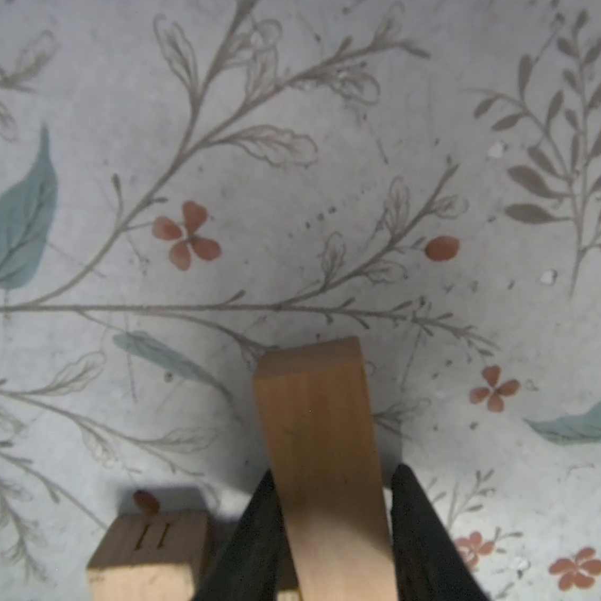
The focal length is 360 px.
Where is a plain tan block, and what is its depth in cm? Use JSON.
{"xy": [149, 559], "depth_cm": 8.4}
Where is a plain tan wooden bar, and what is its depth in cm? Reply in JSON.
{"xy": [312, 398], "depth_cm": 7.6}
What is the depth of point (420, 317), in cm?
8.6
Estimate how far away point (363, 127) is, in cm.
7.5
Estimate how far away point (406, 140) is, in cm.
7.6
